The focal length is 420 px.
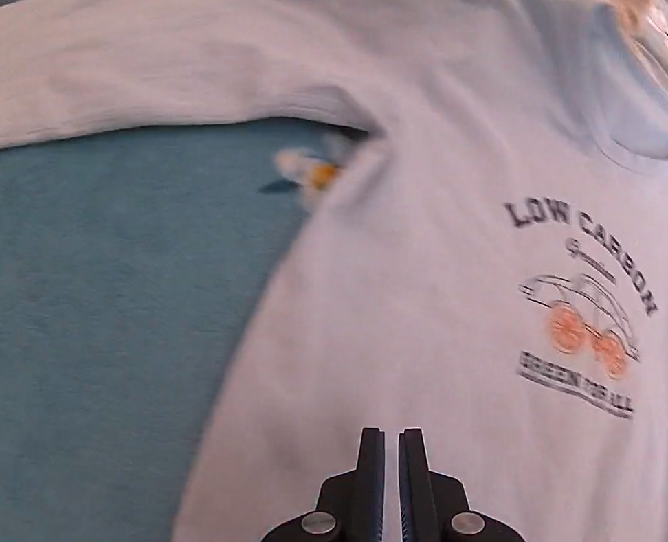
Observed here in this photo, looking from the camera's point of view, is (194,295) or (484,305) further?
(484,305)

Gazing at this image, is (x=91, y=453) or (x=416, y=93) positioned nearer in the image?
(x=91, y=453)

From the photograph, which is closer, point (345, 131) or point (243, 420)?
point (243, 420)

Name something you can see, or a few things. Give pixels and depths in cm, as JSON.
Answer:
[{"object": "teal flowered blanket", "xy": [34, 292], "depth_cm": 13.0}, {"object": "pale blue long-sleeved shirt", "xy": [447, 154], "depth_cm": 20.7}]

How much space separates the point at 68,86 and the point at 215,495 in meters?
0.189

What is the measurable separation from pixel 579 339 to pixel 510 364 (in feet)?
0.189

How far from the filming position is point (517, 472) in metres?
0.164

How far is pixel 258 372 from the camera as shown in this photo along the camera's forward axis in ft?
0.476

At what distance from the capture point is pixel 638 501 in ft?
0.600

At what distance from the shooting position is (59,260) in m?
0.137

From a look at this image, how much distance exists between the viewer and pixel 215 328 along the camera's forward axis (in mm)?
148

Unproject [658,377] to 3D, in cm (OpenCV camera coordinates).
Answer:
(22.0, 6.7, 21.9)

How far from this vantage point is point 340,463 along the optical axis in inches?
5.57

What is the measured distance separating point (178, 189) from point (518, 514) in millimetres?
206

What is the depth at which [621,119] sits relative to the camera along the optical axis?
0.737ft

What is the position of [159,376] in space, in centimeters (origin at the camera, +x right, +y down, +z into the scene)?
(-6.2, 3.5, 13.6)

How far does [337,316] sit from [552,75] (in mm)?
205

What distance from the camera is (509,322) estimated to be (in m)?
0.189
